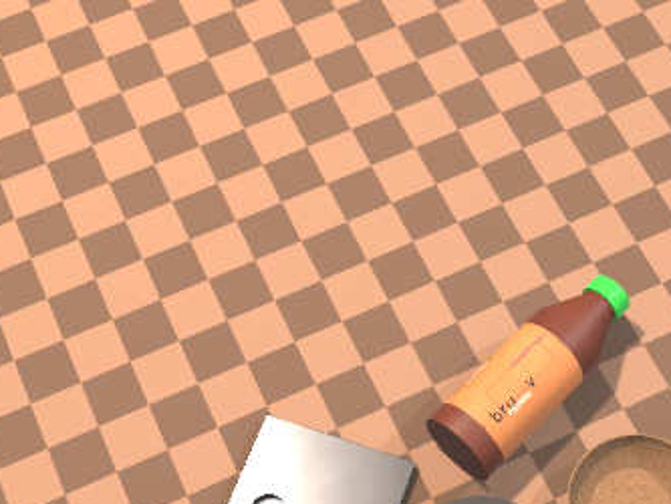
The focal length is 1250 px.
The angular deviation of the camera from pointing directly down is 30°.
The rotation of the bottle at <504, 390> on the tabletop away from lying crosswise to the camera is 45°.
